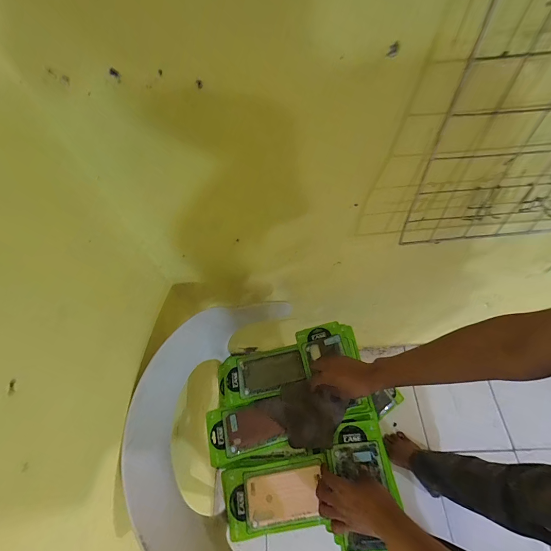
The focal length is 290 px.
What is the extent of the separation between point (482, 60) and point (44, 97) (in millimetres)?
483

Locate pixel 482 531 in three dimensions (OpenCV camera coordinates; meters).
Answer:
(0.701, 0.868, 0.997)

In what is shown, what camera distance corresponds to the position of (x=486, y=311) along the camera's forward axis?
98.2 centimetres

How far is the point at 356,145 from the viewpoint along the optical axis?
411mm

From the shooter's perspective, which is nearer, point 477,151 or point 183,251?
point 477,151

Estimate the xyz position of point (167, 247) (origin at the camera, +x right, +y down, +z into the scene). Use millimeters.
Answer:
(-228, -58, 621)

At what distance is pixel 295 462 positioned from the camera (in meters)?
0.622

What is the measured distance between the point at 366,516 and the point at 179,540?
0.979 ft

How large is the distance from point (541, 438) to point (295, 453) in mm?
1138

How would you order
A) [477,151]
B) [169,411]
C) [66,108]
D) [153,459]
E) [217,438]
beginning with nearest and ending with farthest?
1. [66,108]
2. [477,151]
3. [153,459]
4. [169,411]
5. [217,438]

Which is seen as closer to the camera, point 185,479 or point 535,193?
point 535,193

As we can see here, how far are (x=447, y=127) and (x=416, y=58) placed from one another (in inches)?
4.18

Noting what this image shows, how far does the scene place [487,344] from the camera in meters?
0.386

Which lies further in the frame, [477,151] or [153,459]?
[153,459]

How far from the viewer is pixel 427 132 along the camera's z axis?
1.281ft

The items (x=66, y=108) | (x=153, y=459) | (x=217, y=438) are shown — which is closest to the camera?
(x=66, y=108)

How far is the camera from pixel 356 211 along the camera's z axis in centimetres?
53.5

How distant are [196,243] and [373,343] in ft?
3.151

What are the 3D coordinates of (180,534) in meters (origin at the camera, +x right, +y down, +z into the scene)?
(-0.153, 0.416, 0.473)

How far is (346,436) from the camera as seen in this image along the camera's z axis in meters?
0.624

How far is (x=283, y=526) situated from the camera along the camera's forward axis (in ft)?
1.843

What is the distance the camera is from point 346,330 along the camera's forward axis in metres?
0.751

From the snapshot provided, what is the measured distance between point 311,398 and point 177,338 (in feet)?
1.080
